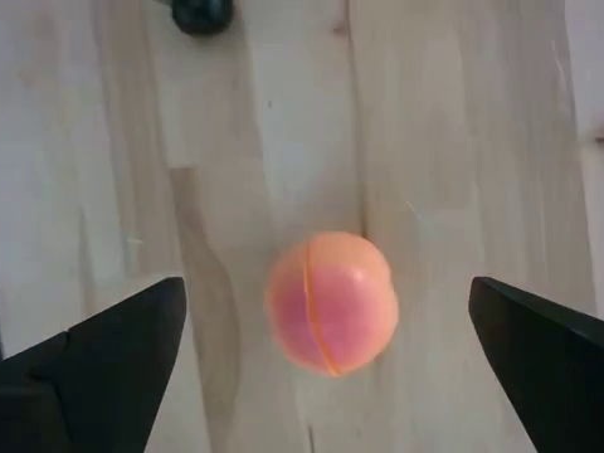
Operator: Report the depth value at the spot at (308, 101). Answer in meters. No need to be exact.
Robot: Around 0.18 m.
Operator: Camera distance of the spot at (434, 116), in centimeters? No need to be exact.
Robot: Somewhere near 18 cm.
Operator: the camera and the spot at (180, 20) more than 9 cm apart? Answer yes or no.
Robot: Yes.
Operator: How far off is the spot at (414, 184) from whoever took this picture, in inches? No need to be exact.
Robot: It's 7 in away.
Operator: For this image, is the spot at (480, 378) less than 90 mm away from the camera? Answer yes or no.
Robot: No.
